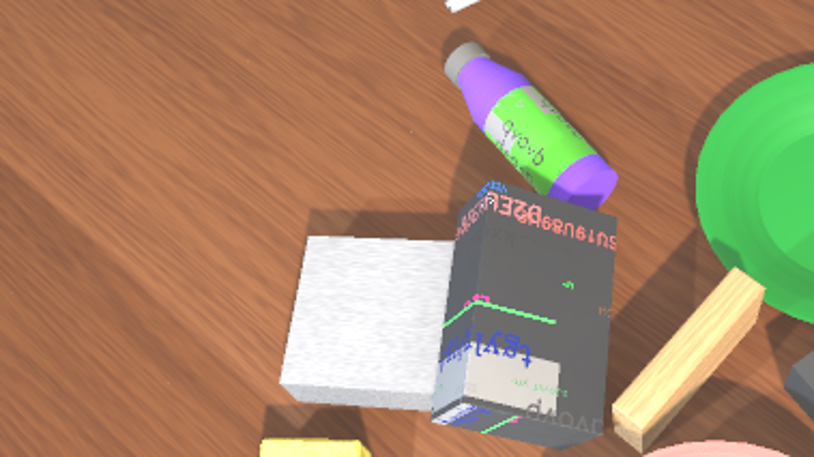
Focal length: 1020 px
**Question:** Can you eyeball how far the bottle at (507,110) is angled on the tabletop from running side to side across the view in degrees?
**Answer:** 56

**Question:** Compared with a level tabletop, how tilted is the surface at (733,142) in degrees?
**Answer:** 27

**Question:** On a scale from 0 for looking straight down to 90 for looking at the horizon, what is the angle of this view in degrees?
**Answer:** 29

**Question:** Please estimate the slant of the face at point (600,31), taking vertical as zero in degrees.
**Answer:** 90

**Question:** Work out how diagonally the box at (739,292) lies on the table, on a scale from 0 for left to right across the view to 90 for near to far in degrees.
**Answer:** 45

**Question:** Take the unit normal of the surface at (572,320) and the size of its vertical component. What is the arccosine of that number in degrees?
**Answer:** 31

